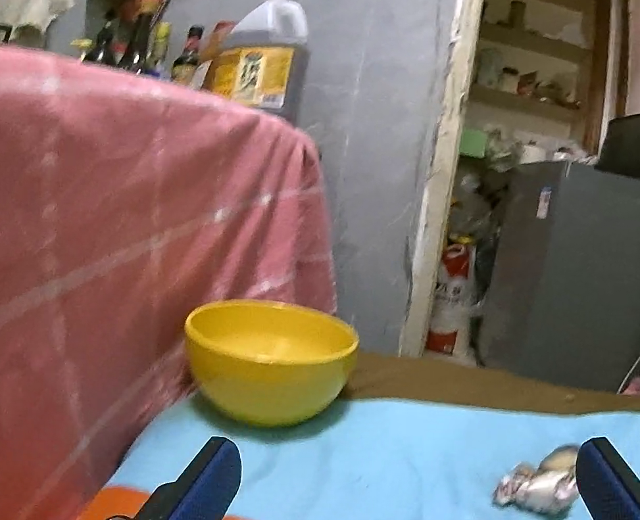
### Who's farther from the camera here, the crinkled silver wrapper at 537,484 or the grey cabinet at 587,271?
grey cabinet

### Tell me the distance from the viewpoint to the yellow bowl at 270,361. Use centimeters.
25

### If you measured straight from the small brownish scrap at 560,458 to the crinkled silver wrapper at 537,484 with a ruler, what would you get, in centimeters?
6

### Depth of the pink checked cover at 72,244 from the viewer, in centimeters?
20

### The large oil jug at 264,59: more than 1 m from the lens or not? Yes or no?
No

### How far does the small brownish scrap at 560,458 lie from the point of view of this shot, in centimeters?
24

